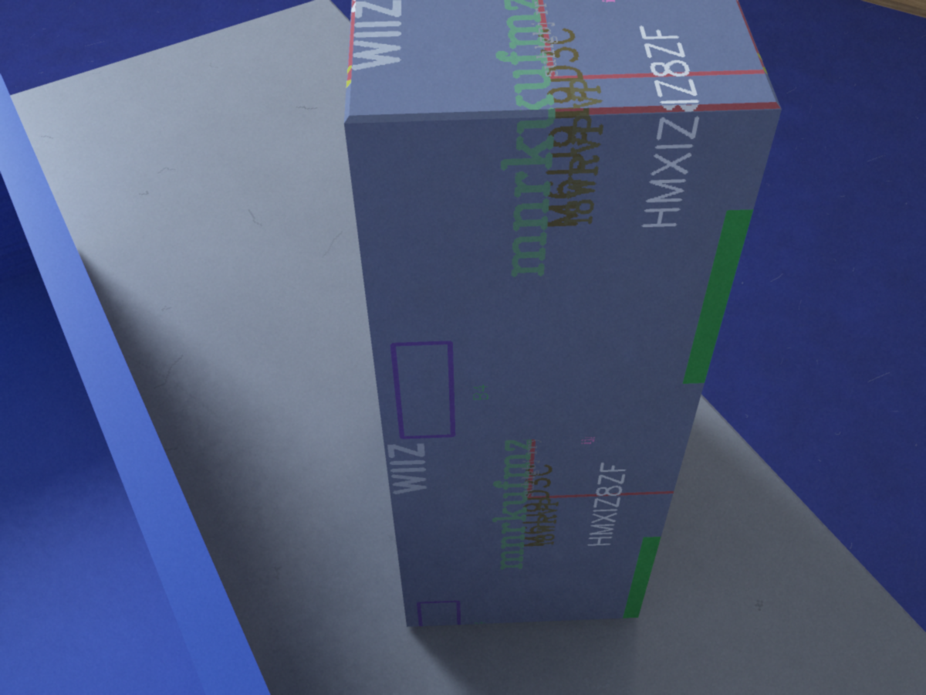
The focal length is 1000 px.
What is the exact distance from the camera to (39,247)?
0.871 ft

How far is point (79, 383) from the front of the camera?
0.33 m

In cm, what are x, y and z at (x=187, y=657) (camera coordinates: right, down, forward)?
(-7.4, 8.3, 26.7)

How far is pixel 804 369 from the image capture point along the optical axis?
4.144 ft

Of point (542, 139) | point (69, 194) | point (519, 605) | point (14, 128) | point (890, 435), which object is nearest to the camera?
point (542, 139)

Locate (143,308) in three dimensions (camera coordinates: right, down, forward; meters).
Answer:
(-0.113, -0.014, 0.353)

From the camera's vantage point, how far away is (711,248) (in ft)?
0.55

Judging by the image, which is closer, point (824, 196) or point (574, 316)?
point (574, 316)

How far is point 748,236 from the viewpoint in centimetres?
141.9

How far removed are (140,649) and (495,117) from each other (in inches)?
7.54

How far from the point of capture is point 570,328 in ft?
0.60

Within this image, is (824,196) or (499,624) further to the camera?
(824,196)

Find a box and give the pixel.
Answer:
(545, 280)

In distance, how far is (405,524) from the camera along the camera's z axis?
9.16 inches

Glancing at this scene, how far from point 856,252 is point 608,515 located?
1.28 metres

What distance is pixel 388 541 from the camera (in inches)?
11.52

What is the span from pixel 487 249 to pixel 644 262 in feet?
0.09

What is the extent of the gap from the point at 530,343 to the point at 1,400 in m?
0.21
